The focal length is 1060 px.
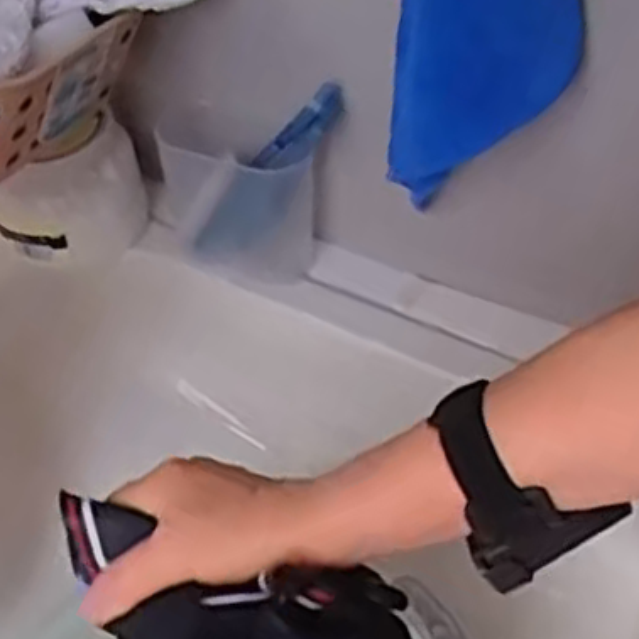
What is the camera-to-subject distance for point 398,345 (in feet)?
2.473

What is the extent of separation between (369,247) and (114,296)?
8.03 inches

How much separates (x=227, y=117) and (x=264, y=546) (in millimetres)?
398

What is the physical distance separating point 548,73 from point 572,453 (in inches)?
9.91

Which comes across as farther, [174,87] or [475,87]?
[174,87]

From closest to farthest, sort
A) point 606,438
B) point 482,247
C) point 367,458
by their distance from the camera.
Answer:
point 606,438 → point 367,458 → point 482,247

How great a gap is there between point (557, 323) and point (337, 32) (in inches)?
10.15

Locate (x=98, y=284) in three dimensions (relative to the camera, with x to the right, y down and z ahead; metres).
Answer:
(-0.171, -0.028, 0.831)

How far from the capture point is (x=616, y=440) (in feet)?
1.303

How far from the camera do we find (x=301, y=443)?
85.7 centimetres

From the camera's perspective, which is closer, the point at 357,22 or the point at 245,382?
the point at 357,22

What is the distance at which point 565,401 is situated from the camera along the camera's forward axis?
15.74 inches

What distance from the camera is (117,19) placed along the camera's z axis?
0.666 m

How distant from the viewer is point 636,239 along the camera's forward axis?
0.719 m

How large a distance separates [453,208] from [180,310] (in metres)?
0.234

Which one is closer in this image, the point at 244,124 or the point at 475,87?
the point at 475,87

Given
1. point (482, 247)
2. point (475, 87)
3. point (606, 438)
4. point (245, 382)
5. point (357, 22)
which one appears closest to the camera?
point (606, 438)

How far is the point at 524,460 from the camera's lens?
42.1cm

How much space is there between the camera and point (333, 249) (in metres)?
0.831

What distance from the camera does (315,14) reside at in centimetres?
68.4

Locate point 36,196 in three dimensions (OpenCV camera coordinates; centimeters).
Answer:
(-21.0, -9.1, 78.7)

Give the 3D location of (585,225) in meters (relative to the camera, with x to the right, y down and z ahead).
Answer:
(0.183, -0.065, 0.723)

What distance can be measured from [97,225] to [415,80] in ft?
0.997
